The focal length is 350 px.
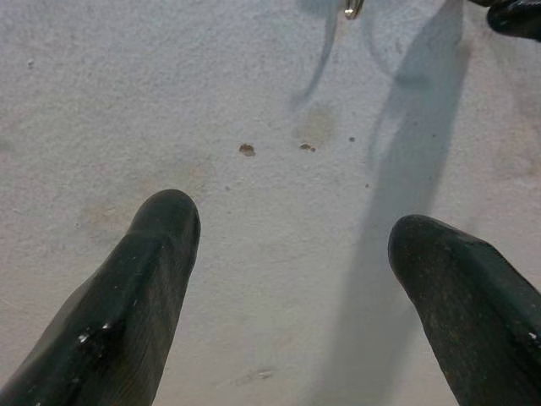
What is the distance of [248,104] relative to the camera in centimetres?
18.8

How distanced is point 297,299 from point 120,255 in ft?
0.678

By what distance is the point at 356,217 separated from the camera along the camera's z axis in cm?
23.6

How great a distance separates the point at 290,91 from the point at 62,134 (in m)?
0.121

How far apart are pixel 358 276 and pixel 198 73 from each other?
18.2 centimetres

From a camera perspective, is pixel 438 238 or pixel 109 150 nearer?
pixel 438 238

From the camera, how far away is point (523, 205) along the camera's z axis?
0.861ft

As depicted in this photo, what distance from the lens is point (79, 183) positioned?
0.615 feet

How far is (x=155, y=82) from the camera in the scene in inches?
6.81

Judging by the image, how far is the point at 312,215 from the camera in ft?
0.748

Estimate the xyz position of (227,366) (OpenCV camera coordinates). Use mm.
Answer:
(-37, 133, 275)

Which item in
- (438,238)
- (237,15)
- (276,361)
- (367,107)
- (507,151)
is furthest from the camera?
(276,361)

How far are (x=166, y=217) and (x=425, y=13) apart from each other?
184 millimetres

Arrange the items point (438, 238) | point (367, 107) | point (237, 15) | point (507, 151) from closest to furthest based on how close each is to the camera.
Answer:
1. point (438, 238)
2. point (237, 15)
3. point (367, 107)
4. point (507, 151)

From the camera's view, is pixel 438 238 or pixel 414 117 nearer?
pixel 438 238

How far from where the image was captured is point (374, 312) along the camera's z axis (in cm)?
28.2

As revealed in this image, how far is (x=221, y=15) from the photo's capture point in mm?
166

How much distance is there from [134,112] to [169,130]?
19 millimetres

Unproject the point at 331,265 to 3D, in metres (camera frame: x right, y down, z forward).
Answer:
(0.042, 0.046, 0.251)

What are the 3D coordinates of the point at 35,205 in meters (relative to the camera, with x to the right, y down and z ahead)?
(-0.131, 0.002, 0.188)

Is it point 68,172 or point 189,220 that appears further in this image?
point 68,172

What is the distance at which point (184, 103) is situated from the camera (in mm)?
181

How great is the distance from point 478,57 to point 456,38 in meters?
0.020
